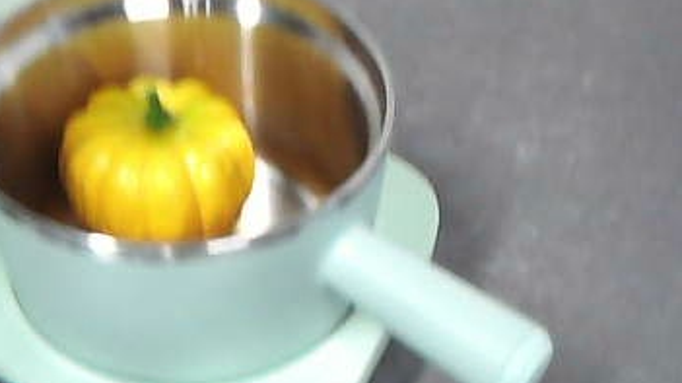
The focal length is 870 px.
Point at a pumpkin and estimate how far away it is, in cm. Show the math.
Location: (158, 158)
Edge pixels: (61, 159), (255, 159)
Size in pixels = 255 - 61 = 194 px
Physical size ≈ 7.7 cm
Distance = focal length · physical size / size in pixels = 870 · 7.7 / 194 = 34.5 cm
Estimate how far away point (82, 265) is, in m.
0.287
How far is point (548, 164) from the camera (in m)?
0.513
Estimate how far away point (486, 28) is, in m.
0.589
